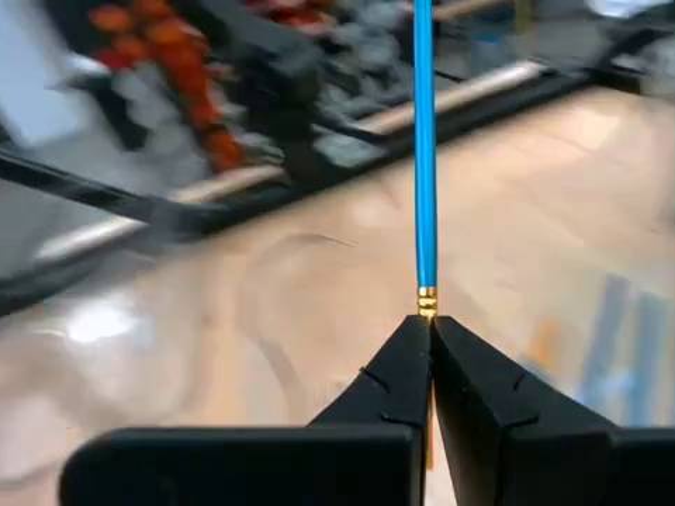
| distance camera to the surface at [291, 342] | 32 cm |
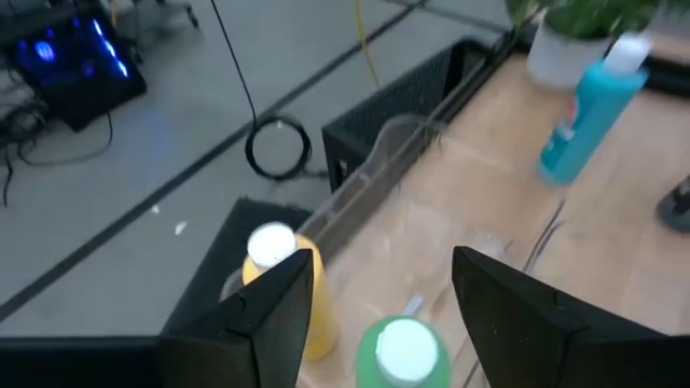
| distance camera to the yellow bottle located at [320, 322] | 25 cm |
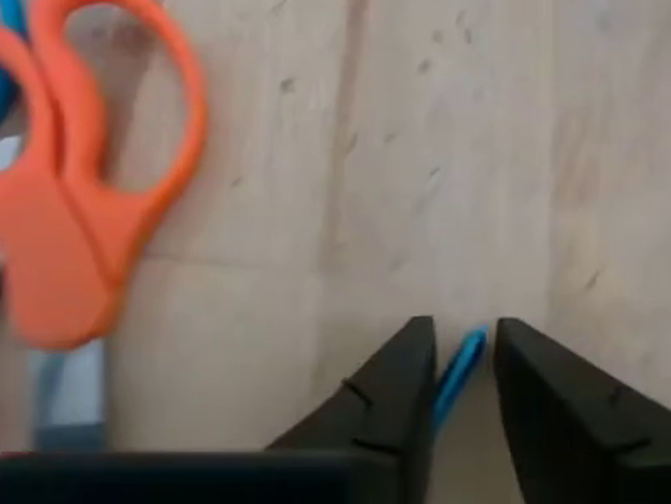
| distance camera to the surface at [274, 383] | 10 cm |
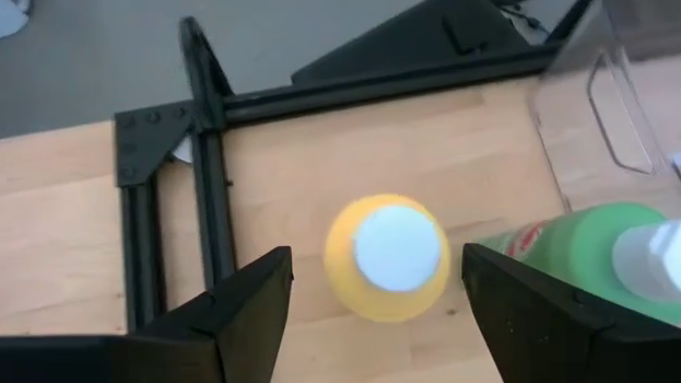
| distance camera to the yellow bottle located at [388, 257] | 10 cm |
